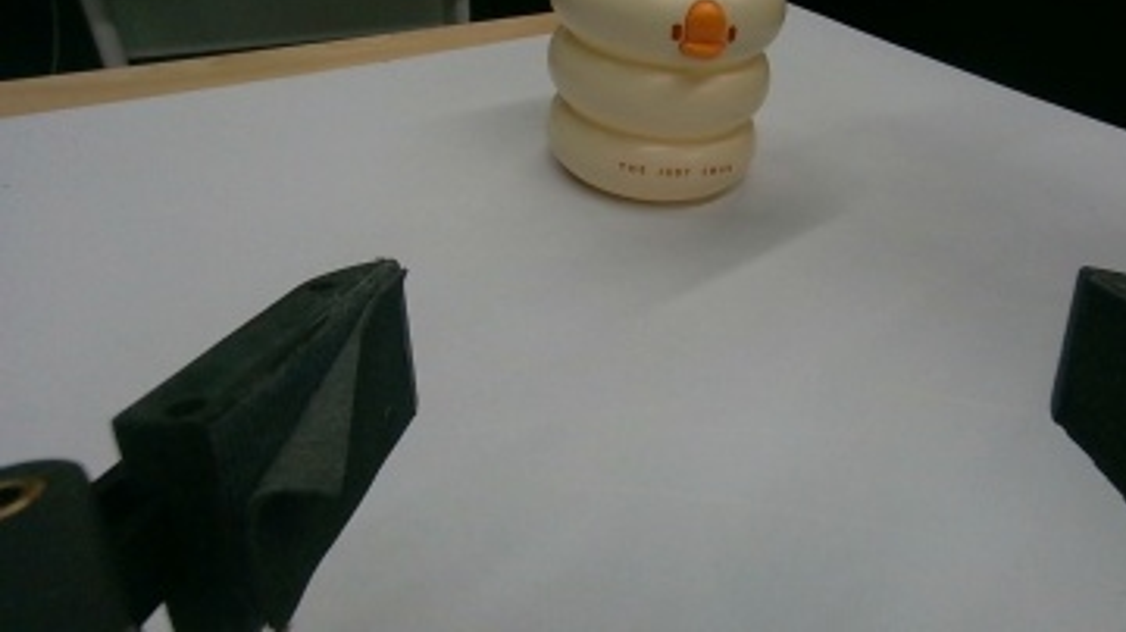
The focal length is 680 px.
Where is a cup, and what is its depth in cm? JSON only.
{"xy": [670, 4], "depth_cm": 25.5}
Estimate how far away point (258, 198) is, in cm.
27.8
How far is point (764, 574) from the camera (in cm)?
17.4
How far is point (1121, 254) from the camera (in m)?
0.33
